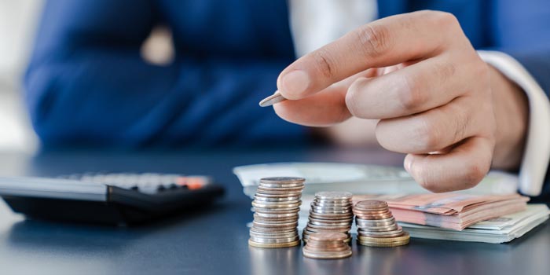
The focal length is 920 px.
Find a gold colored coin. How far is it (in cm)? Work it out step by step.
Pixel: (385, 240)
Endpoints: (357, 239), (409, 237)
Span in the image = √((409 - 357)² + (239 - 237)²) = 52 px
Real span ≈ 2.6 cm
Distance = focal length · real span / span in the image = 920 · 2.6 / 52 = 46.0 cm
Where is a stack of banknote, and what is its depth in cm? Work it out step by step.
Pixel: (450, 208)
Endpoints: (353, 199), (526, 208)
Span in the image = √((526 - 353)² + (208 - 199)²) = 173 px
Real span ≈ 9.1 cm
Distance = focal length · real span / span in the image = 920 · 9.1 / 173 = 48.4 cm
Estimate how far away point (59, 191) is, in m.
0.511
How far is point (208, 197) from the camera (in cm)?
60.1
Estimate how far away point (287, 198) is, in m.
0.475
